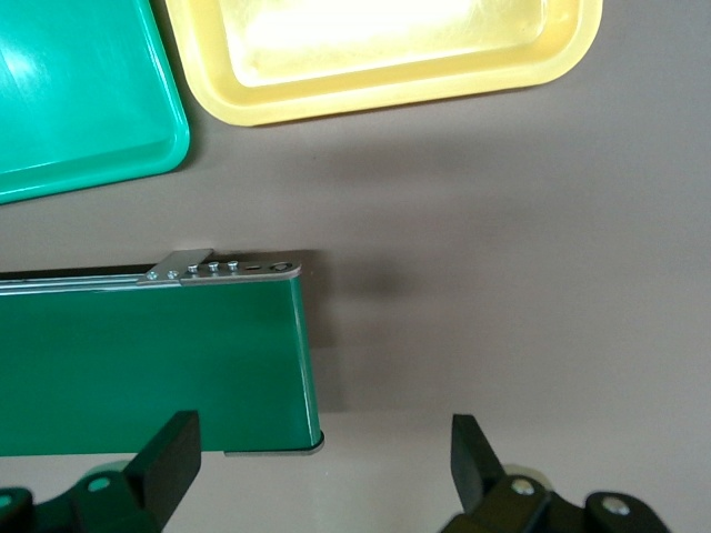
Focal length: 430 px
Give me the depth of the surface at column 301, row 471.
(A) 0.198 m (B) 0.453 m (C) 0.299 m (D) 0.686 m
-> (B)
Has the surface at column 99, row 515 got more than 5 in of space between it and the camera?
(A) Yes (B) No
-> (B)
